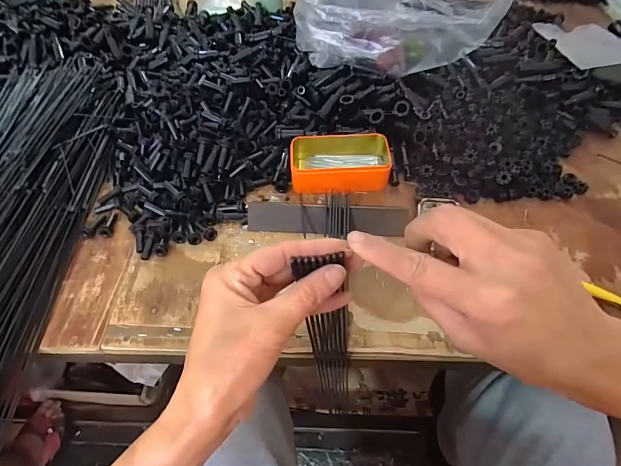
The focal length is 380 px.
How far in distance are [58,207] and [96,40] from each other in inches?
16.14

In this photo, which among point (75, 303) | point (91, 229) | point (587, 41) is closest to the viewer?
point (75, 303)

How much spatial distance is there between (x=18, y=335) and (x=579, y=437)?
0.63m

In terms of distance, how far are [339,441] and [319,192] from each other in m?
0.77

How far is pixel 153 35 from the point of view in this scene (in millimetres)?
767

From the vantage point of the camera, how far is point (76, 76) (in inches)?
24.49

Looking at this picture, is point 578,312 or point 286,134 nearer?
point 578,312

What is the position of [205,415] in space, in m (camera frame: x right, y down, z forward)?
(-0.057, 0.100, 0.205)

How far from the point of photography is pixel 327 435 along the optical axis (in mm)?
1007

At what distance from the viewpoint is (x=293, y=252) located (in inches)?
9.44

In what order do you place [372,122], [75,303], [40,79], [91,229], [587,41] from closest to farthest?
[75,303] < [91,229] < [372,122] < [40,79] < [587,41]

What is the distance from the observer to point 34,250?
0.47 m

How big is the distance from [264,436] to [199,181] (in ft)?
1.12

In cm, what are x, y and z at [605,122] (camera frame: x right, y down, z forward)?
(46.9, -17.6, 59.5)

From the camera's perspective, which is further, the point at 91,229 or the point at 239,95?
the point at 239,95

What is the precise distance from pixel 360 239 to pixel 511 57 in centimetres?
60.8

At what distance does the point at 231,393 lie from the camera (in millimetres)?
207

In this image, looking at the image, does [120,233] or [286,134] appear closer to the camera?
[120,233]

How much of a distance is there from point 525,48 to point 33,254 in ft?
2.83

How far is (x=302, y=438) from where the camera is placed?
3.287ft

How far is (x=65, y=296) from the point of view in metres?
0.46

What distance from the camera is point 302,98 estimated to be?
2.016 feet

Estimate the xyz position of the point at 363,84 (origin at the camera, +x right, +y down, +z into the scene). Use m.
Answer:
(0.087, -0.243, 0.612)
